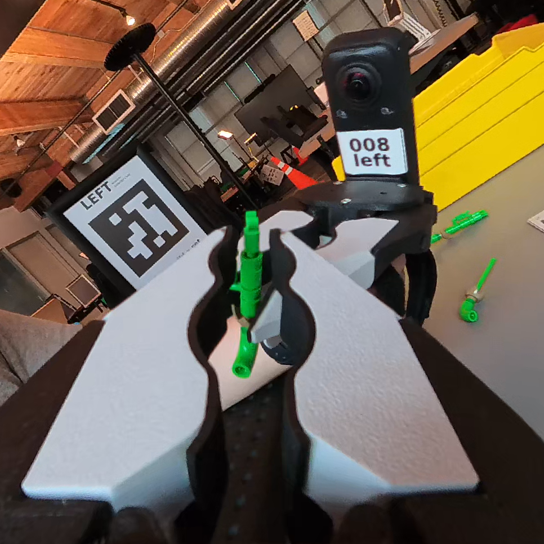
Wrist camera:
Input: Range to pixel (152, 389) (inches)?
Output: Approximately 3.1 in.
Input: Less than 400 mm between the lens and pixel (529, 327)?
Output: Yes
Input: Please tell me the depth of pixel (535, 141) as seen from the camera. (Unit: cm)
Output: The depth is 49.8 cm.
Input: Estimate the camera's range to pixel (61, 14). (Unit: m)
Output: Approximately 4.863 m.
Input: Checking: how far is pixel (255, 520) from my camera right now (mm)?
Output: It's roughly 282 mm from the lens.
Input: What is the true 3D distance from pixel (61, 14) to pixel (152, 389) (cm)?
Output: They're about 601.1 cm apart.
